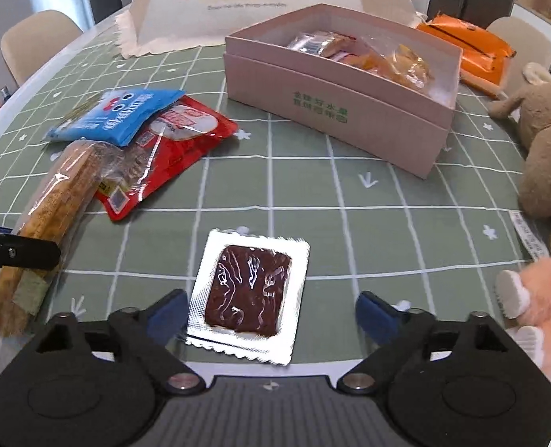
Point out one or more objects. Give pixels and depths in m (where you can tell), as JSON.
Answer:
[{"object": "orange pack", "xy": [466, 47], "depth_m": 0.301}, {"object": "dark brown slab", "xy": [250, 293], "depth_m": 0.161}, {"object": "pink open box", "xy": [341, 88], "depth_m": 0.202}, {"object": "cream mesh food cover", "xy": [268, 1]}, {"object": "pink plush", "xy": [549, 298]}]

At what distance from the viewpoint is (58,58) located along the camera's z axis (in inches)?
17.14

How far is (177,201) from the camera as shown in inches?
7.86

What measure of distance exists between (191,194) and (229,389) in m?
0.170

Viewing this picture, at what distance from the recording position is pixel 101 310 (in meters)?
0.152

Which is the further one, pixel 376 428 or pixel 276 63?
pixel 276 63

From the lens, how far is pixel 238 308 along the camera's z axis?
156 mm

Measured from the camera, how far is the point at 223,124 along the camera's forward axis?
8.97 inches

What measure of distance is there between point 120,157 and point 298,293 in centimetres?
17.0

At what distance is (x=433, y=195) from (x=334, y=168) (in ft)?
0.270

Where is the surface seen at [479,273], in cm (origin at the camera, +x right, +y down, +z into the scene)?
(14.2, 3.5, 16.9)

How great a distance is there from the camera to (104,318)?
14.9 cm

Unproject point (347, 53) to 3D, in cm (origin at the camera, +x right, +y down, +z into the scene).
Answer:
(9.5, -22.1, 33.2)

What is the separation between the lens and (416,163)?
211 millimetres

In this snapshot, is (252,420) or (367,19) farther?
(367,19)

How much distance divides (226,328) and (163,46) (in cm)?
42.5

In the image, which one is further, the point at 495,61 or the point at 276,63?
the point at 495,61

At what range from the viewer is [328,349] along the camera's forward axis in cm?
14.5
